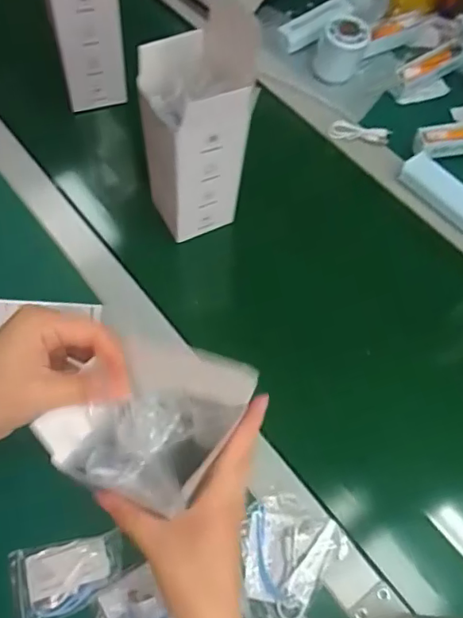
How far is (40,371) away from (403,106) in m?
0.621

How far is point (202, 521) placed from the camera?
32.1 cm

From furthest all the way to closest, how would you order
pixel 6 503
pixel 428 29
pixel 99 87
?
pixel 428 29, pixel 99 87, pixel 6 503

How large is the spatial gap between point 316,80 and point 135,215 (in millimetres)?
325

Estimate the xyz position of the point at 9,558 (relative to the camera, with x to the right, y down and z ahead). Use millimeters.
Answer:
(-196, 219, 448)

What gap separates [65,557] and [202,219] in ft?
1.196

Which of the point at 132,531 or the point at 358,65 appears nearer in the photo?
the point at 132,531

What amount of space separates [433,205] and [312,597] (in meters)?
0.437

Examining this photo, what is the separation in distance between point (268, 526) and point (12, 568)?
22.7 centimetres

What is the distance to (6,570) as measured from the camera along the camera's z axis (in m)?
0.444

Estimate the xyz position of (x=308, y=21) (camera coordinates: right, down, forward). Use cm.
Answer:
(9.7, -37.9, 75.3)

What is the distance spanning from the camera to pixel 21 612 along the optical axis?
1.403ft

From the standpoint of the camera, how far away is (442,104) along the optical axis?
74.2cm

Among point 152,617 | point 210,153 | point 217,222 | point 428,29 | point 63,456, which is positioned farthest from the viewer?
point 428,29

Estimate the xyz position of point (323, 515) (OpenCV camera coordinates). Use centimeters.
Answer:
(7.8, 18.0, 47.9)

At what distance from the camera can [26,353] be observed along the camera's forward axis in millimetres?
281

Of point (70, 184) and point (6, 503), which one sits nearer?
point (6, 503)

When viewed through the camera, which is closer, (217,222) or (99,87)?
(217,222)

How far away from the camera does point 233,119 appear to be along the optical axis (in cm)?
49.3

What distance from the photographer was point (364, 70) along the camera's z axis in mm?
753

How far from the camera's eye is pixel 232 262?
0.928m

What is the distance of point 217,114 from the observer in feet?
1.577

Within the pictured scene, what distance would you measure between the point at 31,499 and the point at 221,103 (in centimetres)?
38.4
